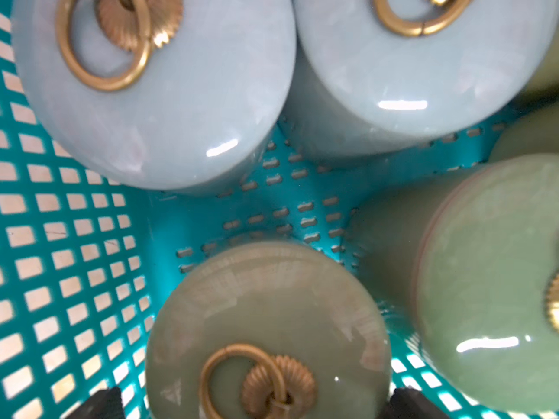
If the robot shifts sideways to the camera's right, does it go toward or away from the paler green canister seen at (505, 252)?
Toward
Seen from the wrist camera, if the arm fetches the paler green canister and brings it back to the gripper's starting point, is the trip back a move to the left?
Yes
